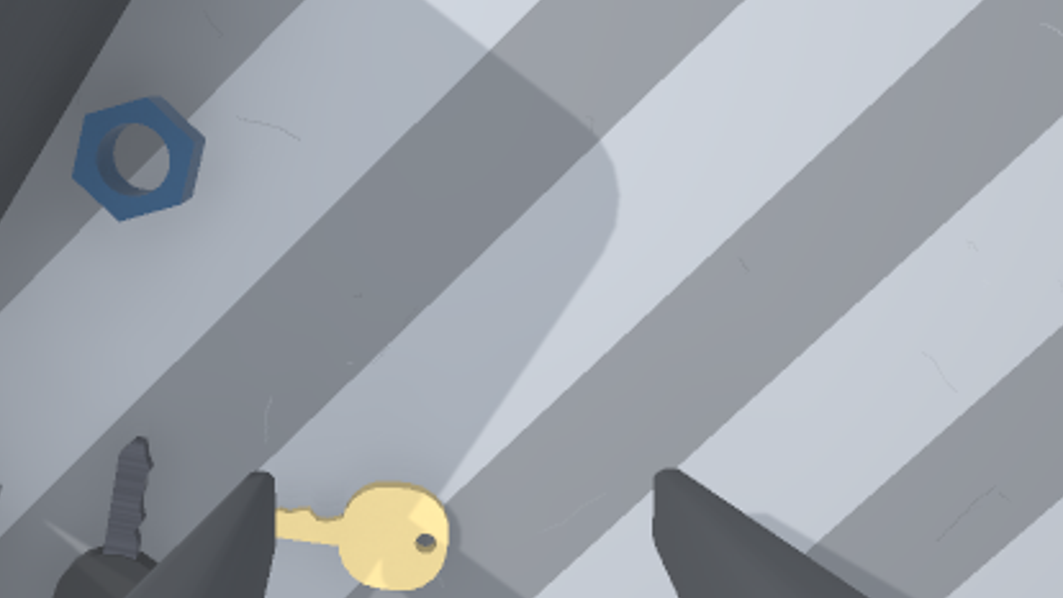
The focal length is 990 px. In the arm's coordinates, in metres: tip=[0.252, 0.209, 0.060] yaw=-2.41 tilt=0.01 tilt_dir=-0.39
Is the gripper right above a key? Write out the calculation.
Key: at (378, 535)
Spot straight below the gripper: (455, 446)
Offset right in the image ≈ -0.015 m
Offset up in the image ≈ -0.016 m
Image right, in the arm's axes = (cos(yaw), sin(yaw)) = (cos(-2.41), sin(-2.41)) = (-0.744, -0.668)
Image up, in the arm's axes = (-sin(yaw), cos(yaw)) = (0.668, -0.744)
Move = offset right × image right + offset up × image up = -0.015 × (-0.744, -0.668) + (-0.016) × (0.668, -0.744) = (0.000, 0.022) m
Goal = tip + move = (0.252, 0.209) + (0.000, 0.022) = (0.252, 0.231) m
Length of the move = √(0.000² + 0.022²) = 0.022 m
Lined up (within 0.02 m)? 0.022 ≥ 0.02, so no
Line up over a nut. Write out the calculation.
Nut: at (103, 165)
Spot straight below the gripper: (455, 446)
Offset right in the image ≈ -0.062 m
Offset up in the image ≈ 0.054 m
Image right, in the arm's axes = (cos(yaw), sin(yaw)) = (cos(-2.41), sin(-2.41)) = (-0.744, -0.668)
Image up, in the arm's axes = (-sin(yaw), cos(yaw)) = (0.668, -0.744)
Move = offset right × image right + offset up × image up = -0.062 × (-0.744, -0.668) + 0.054 × (0.668, -0.744) = (0.082, 0.001) m
Goal = tip + move = (0.252, 0.209) + (0.082, 0.001) = (0.334, 0.210) m
Length of the move = √(0.082² + 0.001²) = 0.082 m
Lined up before moving (within 0.02 m)? 0.082 ≥ 0.02, so no
